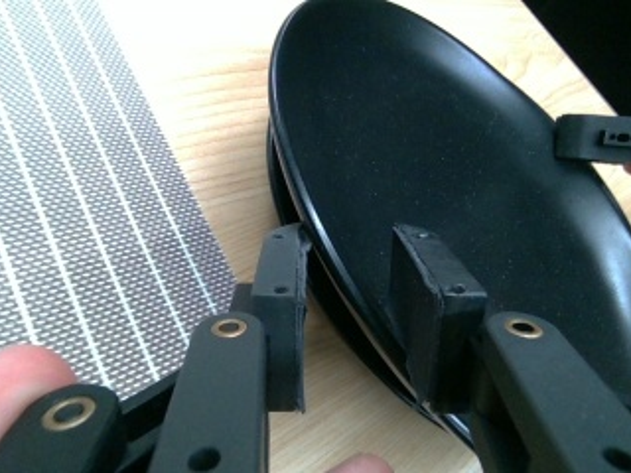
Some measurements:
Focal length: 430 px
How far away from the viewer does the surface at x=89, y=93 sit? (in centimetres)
It's roughly 16.3 cm from the lens.
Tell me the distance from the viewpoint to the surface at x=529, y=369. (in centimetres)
About 6.1 cm.
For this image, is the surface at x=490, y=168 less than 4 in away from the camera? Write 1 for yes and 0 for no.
0
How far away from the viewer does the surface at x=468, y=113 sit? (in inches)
I'd say 8.9 in.
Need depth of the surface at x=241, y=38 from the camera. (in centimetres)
Somewhere near 22.2 cm.
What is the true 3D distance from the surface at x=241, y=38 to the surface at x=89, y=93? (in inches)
Roughly 3.6 in in a straight line.
